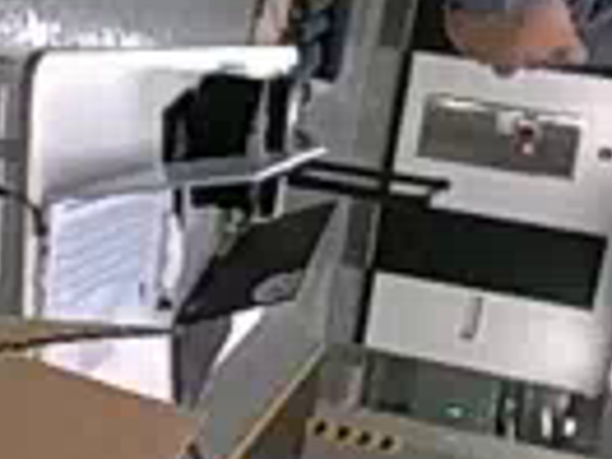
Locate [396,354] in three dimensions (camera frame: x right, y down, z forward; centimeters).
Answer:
(86.8, 123.8, 983.3)

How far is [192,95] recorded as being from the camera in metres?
1.466

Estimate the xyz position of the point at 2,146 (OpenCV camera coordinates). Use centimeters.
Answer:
(-34.1, -9.3, 111.8)

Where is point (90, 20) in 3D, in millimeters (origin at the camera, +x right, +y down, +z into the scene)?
(-665, -634, 3118)

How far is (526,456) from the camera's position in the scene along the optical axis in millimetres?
7938

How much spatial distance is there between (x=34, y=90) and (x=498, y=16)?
489 millimetres

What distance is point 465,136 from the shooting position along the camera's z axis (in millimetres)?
9805

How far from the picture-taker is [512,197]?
31.740ft

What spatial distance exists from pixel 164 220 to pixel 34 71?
0.431m

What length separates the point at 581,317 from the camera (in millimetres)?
9455

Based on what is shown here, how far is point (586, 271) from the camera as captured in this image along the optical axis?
31.096ft

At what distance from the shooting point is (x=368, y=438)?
8.035 m

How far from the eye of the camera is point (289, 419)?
828.1cm

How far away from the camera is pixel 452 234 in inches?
384.91
